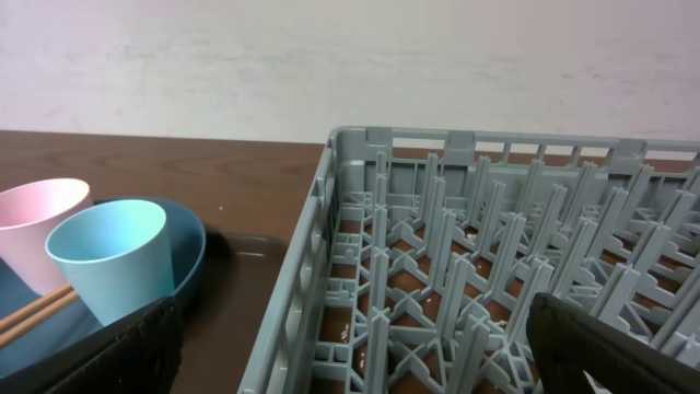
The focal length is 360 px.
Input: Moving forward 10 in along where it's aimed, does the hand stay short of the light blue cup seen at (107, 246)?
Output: no
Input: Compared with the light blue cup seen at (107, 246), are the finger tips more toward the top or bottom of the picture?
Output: bottom
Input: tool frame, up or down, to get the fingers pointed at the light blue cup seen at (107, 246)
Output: down
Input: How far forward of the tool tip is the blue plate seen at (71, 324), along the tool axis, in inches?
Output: 5.5 in
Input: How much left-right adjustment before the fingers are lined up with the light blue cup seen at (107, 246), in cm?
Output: left 19.4 cm
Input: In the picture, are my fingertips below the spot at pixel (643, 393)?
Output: no
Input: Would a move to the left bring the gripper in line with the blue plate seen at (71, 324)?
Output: yes
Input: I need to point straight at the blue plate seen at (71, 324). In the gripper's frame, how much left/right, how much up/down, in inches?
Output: left 8.7 in, then down 5.5 in
